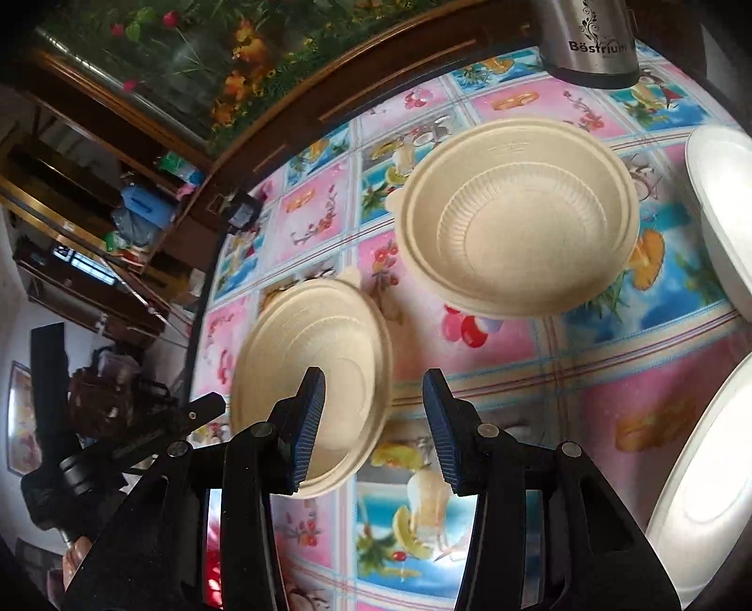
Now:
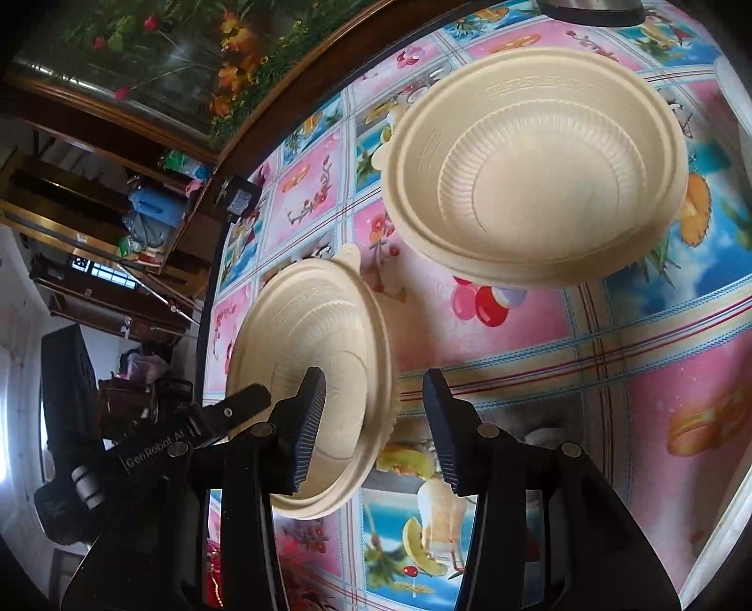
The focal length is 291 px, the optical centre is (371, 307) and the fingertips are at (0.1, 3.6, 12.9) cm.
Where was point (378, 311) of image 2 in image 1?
[381, 324]
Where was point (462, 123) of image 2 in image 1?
[464, 177]
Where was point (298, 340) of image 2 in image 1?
[299, 349]
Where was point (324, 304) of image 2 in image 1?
[326, 318]
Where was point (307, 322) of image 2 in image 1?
[309, 333]
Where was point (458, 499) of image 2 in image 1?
[445, 488]
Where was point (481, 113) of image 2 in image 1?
[480, 169]
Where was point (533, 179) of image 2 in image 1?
[517, 228]
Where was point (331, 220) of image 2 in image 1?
[336, 246]
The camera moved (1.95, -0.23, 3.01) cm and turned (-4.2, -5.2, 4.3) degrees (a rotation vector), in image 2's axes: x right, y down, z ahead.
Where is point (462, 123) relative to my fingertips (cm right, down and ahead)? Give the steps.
In image 1: (464, 177)
Lens distortion: too large to triangulate
Depth by eye: about 13.9 cm
Right of the camera: about 5.3 cm
Down from the camera: about -10.7 cm
Offset = (right, down, depth) - fingertips = (5.3, -10.7, 13.9) - (0.1, 3.6, 12.9) = (5.2, -14.3, 1.0) cm
Is that point where the fingertips would close? no
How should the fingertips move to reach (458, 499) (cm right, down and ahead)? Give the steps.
In image 1: (445, 488)
Lens distortion: too large to triangulate
Depth by eye: about 11.0 cm
Right of the camera: about 4.1 cm
Down from the camera: about 9.0 cm
Offset = (right, down, depth) - fingertips = (4.1, 9.0, 11.0) - (0.1, 3.6, 12.9) = (4.0, 5.4, -1.9) cm
Is that point where the fingertips would close? no
